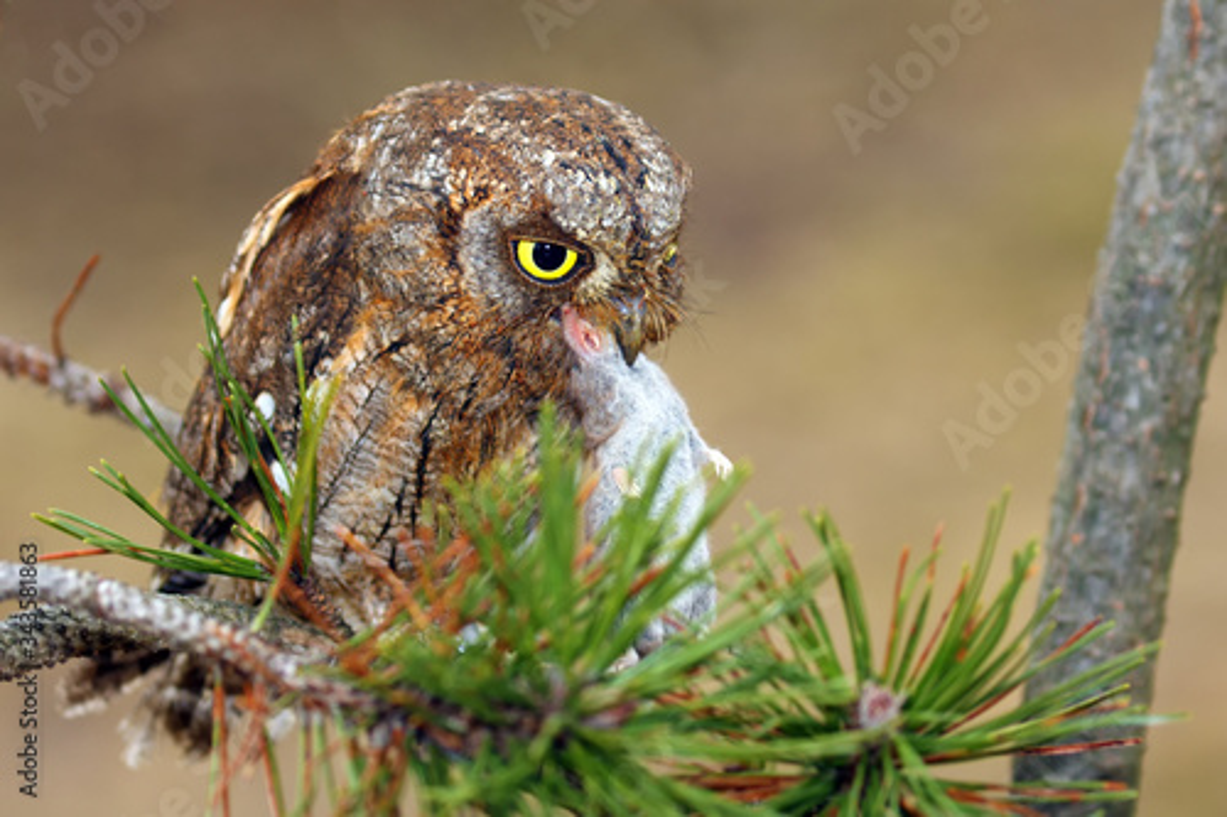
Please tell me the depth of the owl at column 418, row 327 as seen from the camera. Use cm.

42.6 centimeters.

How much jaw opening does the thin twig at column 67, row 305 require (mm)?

3 millimeters.

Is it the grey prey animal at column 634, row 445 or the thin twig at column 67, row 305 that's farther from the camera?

The thin twig.

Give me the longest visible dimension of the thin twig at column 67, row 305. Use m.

0.028 meters.

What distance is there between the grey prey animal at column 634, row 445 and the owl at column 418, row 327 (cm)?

5.7 centimeters.

